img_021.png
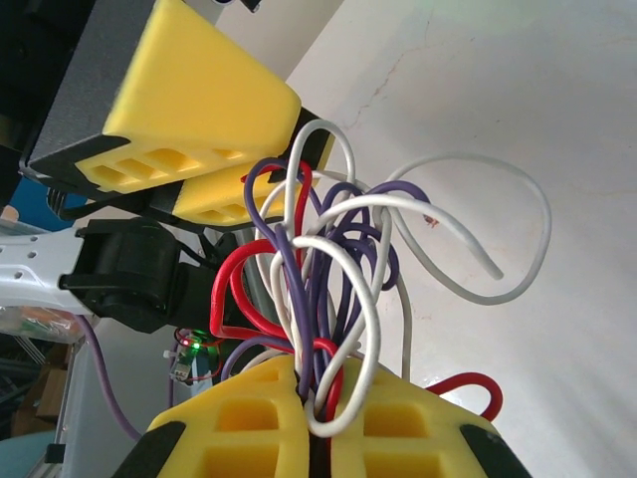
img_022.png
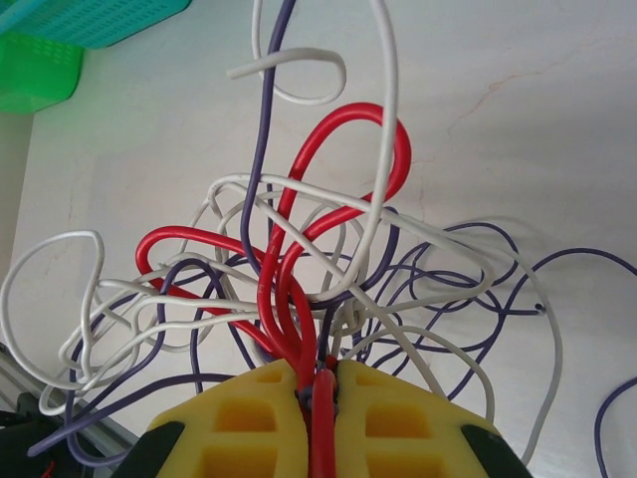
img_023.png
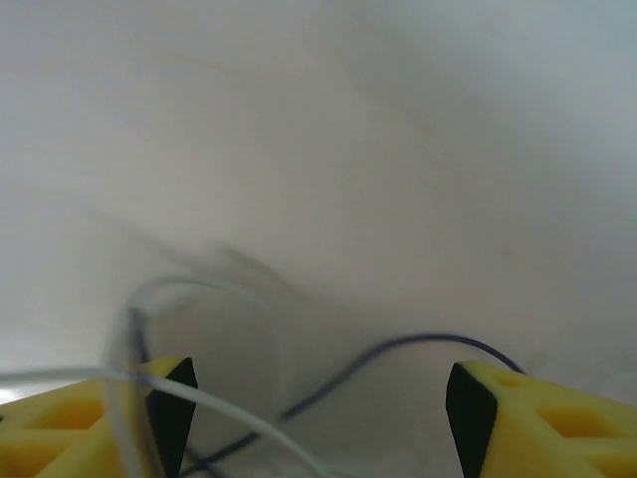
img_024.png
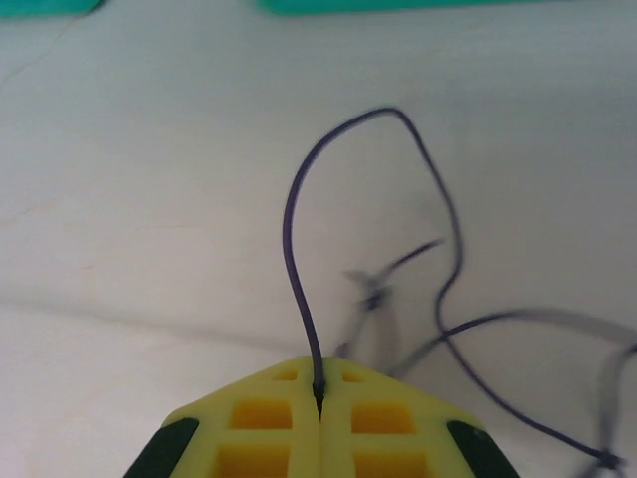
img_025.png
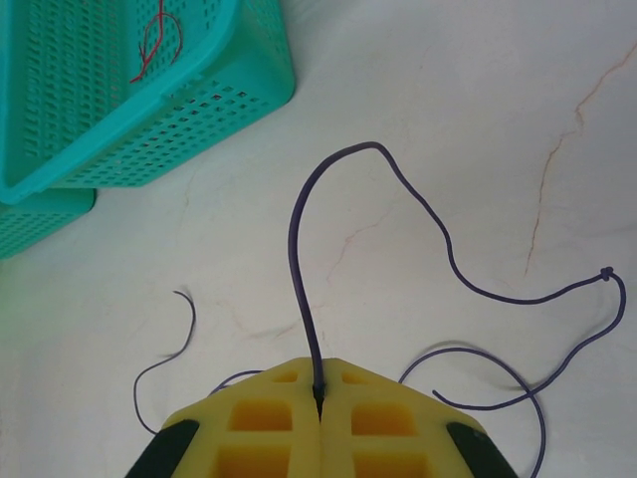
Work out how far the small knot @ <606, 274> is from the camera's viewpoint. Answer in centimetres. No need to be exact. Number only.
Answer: 18
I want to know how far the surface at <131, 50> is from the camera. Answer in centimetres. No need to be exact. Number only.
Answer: 42
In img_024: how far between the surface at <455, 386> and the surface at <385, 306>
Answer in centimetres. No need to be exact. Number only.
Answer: 3
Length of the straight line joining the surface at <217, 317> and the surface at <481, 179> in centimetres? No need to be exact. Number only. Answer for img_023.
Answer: 9
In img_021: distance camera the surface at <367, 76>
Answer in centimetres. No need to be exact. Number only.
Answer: 39
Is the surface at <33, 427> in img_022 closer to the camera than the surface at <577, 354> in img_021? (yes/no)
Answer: no
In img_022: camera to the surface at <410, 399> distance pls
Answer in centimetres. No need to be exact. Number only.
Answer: 7
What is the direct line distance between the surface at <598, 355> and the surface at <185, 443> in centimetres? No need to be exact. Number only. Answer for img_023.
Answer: 13
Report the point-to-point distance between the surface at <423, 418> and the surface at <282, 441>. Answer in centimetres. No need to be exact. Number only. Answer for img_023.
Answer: 4
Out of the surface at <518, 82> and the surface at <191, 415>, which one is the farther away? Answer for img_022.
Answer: surface at <518, 82>
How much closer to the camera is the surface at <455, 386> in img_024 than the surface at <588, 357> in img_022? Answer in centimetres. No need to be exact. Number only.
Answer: 3
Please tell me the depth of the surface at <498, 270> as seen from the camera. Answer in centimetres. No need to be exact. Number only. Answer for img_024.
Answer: 13
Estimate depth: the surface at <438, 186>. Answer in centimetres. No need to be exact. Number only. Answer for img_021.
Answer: 27
